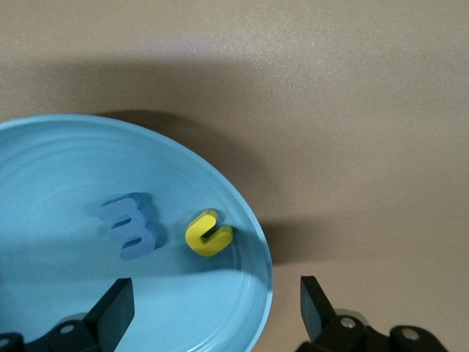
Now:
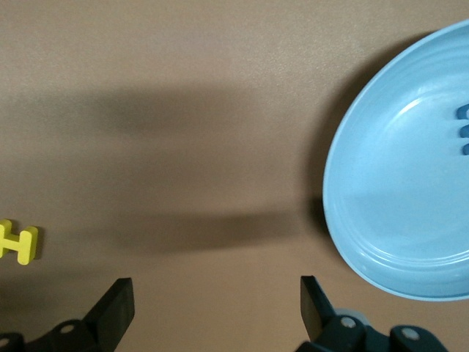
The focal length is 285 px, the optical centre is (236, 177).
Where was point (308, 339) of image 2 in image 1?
on the gripper
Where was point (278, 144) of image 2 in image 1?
out of view
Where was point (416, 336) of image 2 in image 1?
on the gripper
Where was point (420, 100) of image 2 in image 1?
[48, 194]
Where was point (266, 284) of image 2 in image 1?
out of view
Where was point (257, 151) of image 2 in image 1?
out of view
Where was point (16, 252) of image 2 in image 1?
out of view
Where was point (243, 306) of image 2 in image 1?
out of view
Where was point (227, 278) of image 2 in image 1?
out of view
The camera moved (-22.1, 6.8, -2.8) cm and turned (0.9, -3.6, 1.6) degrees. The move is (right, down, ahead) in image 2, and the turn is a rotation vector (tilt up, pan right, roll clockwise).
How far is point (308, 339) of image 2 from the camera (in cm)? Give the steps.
Match in image 1: it moves with the camera, so can't triangulate
Estimated depth ≈ 26.1 cm
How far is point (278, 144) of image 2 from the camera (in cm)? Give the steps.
Match in image 1: out of view, so can't triangulate
Estimated depth ≈ 20.5 cm
